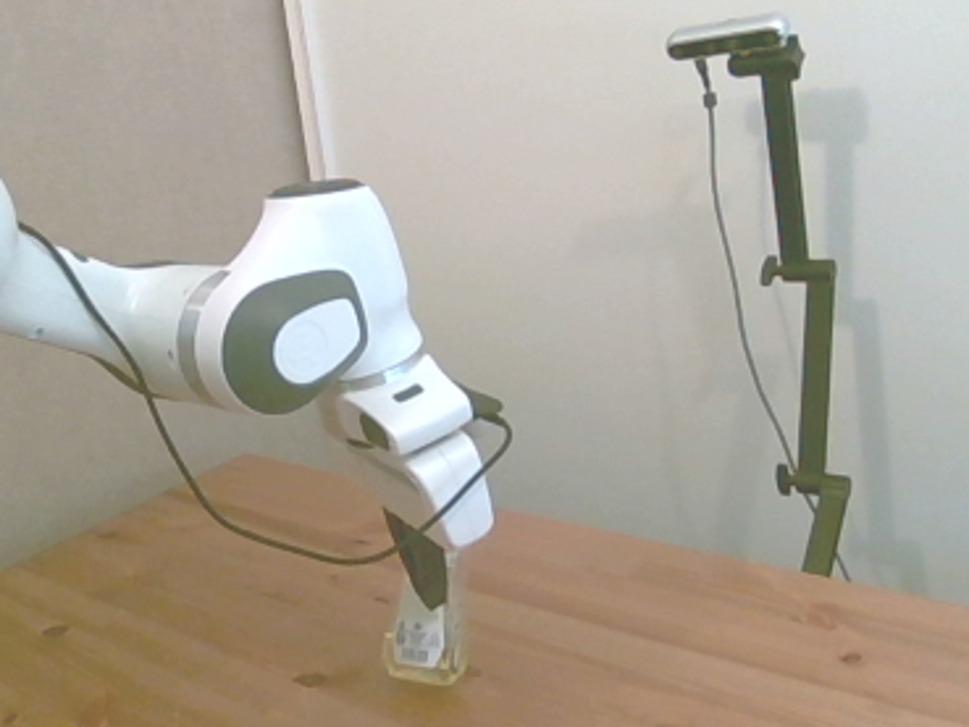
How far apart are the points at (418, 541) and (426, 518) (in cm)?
6.8
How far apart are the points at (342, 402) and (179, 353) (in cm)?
12.2
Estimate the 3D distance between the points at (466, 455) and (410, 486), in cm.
5.2
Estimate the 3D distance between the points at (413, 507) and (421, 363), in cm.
10.2
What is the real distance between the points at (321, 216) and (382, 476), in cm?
20.8
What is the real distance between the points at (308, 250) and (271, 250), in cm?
2.4
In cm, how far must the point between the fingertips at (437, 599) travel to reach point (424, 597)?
1.6
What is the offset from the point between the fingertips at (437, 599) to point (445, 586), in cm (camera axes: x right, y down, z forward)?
0.6, -1.3, -1.0
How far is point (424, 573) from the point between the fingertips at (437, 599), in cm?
4.1
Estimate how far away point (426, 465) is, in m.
0.686
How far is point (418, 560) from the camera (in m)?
0.790
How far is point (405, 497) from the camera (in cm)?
74.0
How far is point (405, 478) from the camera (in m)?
0.733
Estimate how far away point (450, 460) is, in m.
0.691
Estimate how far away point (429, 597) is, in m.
0.809
